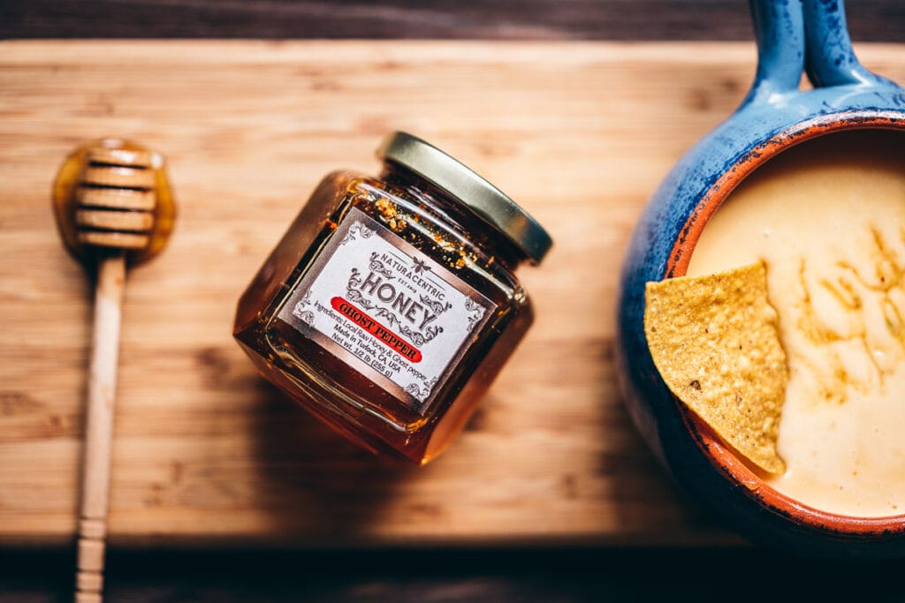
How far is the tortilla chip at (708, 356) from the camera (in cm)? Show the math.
Edge pixels: (724, 271), (773, 477)
True span ≈ 5.9 cm
Span in the image = √((773 - 724)² + (477 - 271)²) = 212 px
Focal length ≈ 1350 px
Depth = focal length · true span / span in the image = 1350 · 5.9 / 212 = 37.6 cm
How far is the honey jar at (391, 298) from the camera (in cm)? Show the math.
Edge pixels: (481, 175), (314, 415)
True span ≈ 8.4 cm
Span in the image = √((481 - 314)² + (415 - 175)²) = 292 px
Depth = focal length · true span / span in the image = 1350 · 8.4 / 292 = 38.8 cm
